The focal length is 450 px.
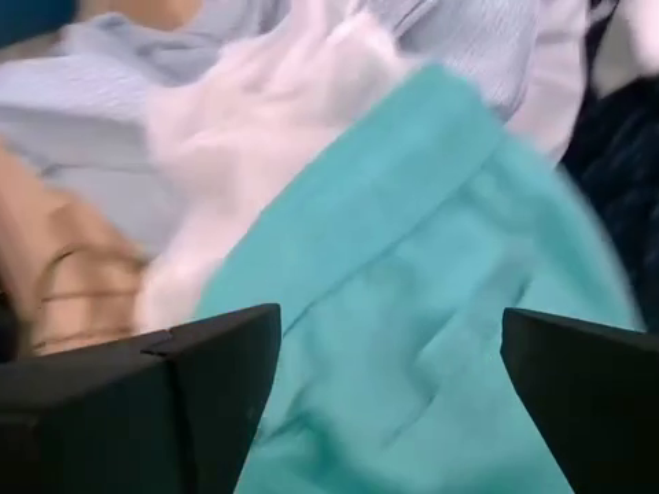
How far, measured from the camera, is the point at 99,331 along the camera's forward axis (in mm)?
360

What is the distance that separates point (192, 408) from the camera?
0.064m

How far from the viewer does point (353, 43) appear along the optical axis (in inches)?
8.38

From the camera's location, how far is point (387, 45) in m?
0.210

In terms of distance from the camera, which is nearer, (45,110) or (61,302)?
(45,110)

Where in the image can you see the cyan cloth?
[404, 273]

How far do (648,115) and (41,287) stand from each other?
466 millimetres

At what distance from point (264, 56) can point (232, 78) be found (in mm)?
20

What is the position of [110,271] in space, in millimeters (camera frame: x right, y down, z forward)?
(-174, 19, 362)

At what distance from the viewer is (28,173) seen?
38.1 centimetres

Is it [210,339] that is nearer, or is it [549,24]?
[210,339]

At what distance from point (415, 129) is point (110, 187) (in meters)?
0.268

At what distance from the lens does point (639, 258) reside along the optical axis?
278mm

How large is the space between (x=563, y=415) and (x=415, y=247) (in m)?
0.100

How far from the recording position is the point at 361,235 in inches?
6.77

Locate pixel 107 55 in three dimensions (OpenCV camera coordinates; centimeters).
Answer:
(-13.9, -12.0, 28.5)

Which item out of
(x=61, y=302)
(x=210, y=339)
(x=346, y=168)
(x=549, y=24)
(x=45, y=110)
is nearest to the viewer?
(x=210, y=339)

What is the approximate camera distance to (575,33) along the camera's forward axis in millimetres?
253
